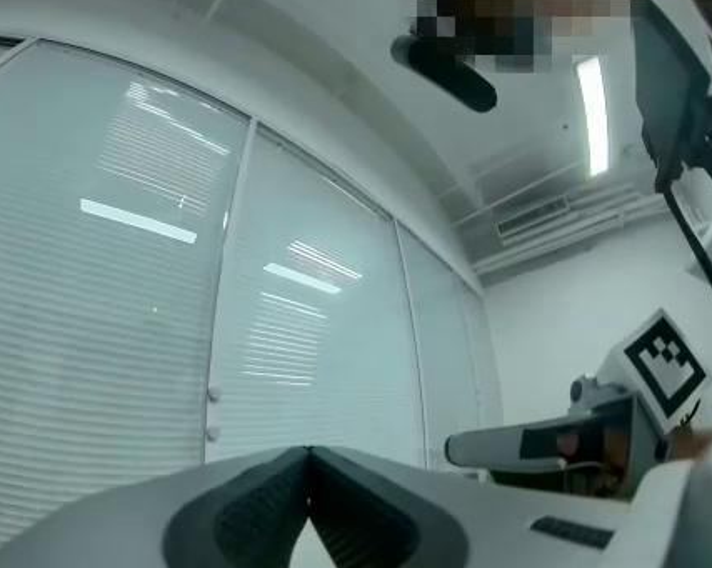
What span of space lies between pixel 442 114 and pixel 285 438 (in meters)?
2.304

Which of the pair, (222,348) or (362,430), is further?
(362,430)

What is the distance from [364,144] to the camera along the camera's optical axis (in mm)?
1665

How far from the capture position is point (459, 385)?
60.79 inches

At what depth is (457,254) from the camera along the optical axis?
2422 millimetres

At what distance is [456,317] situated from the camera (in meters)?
1.854

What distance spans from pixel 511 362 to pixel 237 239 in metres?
2.816

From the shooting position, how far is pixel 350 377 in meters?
0.845

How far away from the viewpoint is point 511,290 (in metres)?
2.701

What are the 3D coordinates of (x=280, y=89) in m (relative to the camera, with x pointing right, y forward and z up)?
(-0.351, 1.179, 1.069)

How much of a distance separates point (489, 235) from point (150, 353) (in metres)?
3.112

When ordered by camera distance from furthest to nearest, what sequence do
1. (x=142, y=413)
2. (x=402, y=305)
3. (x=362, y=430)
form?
(x=402, y=305)
(x=362, y=430)
(x=142, y=413)

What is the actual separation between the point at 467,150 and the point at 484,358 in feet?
5.987

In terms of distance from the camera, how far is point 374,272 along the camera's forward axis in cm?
119.5

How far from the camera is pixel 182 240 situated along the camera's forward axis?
554 millimetres

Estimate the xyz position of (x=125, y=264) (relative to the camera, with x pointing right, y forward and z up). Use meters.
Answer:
(-0.504, 0.424, 0.064)

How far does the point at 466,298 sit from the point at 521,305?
2.911 ft

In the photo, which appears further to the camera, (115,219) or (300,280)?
(300,280)

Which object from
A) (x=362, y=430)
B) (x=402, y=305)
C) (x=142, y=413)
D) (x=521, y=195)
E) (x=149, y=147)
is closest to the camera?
(x=142, y=413)

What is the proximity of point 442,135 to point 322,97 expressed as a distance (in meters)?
1.017

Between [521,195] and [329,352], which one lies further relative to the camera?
[521,195]

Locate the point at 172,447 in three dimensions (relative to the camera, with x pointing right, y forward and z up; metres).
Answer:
(-0.378, 0.371, -0.341)

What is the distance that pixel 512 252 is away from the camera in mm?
2454
